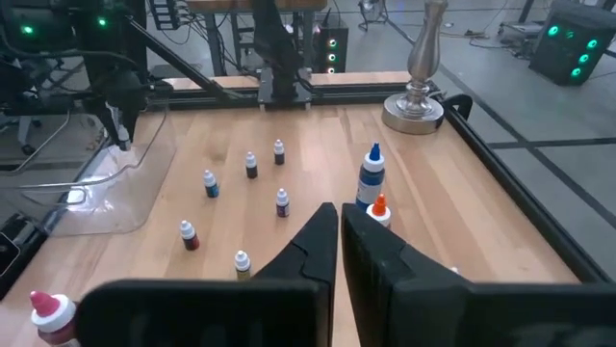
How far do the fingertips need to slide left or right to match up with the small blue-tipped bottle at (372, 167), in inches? Right by 3.1in.
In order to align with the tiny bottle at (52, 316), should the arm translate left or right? Left.
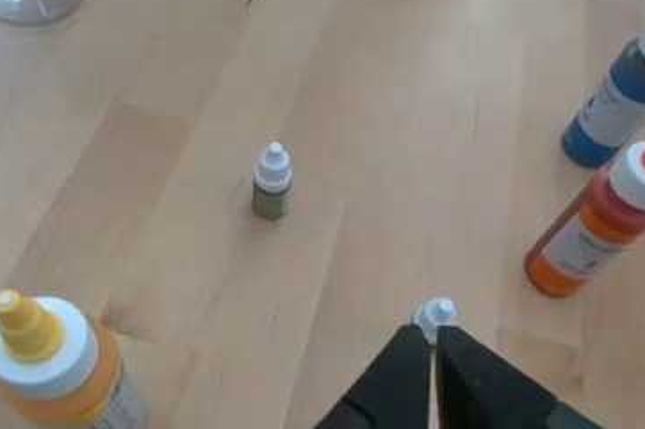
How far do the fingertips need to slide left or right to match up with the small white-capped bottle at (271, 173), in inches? Left by 2.2in.
